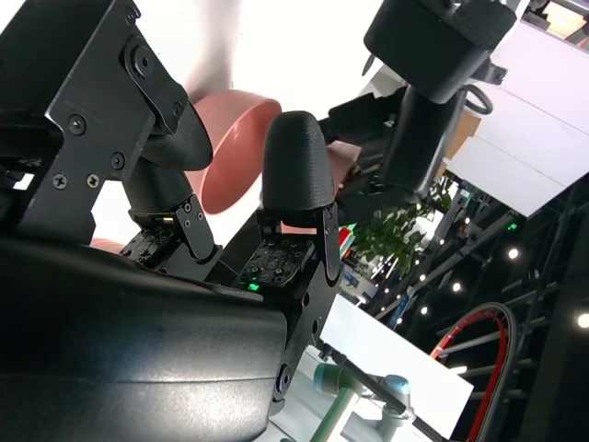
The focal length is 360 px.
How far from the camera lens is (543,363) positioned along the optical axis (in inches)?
128.85

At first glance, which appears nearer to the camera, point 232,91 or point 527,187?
point 232,91

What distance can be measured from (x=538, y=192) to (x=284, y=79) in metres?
2.453

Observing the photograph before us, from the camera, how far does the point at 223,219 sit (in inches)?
21.56

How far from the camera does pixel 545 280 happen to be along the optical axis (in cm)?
383.7

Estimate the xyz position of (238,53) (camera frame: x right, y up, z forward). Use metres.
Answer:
(-0.055, 0.160, 0.341)

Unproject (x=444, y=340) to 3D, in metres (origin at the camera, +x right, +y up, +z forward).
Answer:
(1.895, -1.498, 4.631)

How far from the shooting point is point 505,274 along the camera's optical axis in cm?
451.9

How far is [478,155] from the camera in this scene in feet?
7.804

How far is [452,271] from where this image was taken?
15.503 ft

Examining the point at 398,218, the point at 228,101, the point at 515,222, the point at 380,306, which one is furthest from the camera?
the point at 380,306

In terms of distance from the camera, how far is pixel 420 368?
2.017 metres

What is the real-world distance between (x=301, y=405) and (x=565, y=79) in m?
2.045

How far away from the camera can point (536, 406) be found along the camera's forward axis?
3.136 meters

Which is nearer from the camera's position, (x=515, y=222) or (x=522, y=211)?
(x=522, y=211)

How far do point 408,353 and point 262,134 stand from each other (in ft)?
6.479

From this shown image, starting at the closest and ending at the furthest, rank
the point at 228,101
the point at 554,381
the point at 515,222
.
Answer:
the point at 228,101, the point at 554,381, the point at 515,222

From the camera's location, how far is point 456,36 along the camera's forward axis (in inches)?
6.63

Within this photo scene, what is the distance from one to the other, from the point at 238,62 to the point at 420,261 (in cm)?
483.1

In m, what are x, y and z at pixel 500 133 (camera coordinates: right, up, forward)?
(1.229, 0.547, 2.180)

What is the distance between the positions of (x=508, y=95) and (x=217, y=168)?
213.7 centimetres

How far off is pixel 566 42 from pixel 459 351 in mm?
4037

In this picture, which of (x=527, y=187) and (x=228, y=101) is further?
(x=527, y=187)
